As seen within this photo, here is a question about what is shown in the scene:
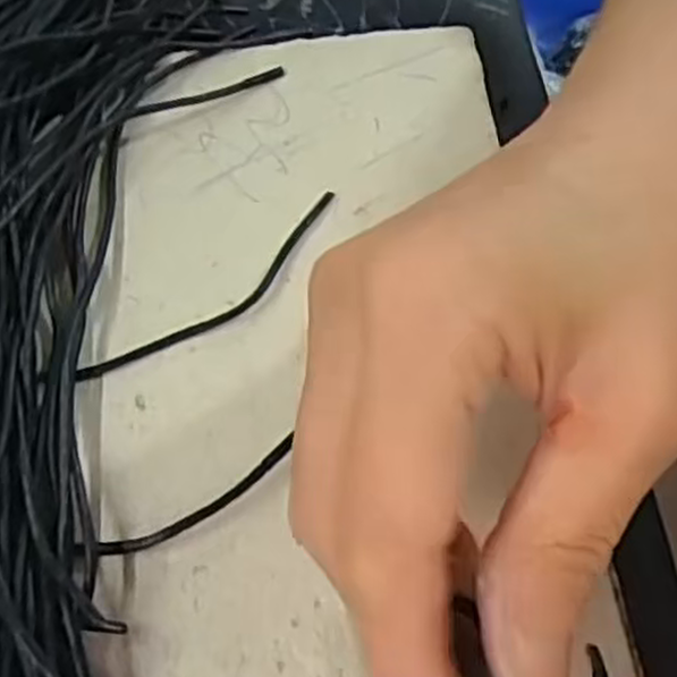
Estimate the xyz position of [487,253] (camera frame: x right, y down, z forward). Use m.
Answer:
(0.024, -0.014, 0.142)

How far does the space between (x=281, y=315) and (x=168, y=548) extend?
7.2 cm

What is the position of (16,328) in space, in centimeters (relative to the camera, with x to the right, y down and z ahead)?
(-8.9, -0.3, 23.8)

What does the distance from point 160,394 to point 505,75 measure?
182mm

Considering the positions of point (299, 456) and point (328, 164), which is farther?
point (328, 164)

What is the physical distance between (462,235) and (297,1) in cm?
23.0

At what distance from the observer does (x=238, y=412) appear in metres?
0.239

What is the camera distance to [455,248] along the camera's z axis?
0.143m

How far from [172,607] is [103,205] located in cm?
12.4

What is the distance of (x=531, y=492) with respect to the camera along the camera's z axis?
0.505 ft

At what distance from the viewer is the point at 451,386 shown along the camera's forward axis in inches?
5.37

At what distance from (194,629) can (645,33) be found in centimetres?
17.9

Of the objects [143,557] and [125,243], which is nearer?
[143,557]

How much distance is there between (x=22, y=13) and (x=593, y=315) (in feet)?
0.704

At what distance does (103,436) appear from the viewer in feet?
0.774

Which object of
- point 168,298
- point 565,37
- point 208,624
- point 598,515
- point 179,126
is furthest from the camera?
point 565,37

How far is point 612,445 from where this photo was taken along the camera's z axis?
149 millimetres

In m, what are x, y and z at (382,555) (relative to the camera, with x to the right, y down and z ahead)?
(0.007, 0.033, 0.137)

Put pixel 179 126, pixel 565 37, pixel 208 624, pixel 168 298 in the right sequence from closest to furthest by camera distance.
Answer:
pixel 208 624
pixel 168 298
pixel 179 126
pixel 565 37

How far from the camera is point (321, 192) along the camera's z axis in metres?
0.269

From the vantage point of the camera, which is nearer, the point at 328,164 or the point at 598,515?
the point at 598,515

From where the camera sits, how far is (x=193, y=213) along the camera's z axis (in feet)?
0.892

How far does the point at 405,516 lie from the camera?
136mm
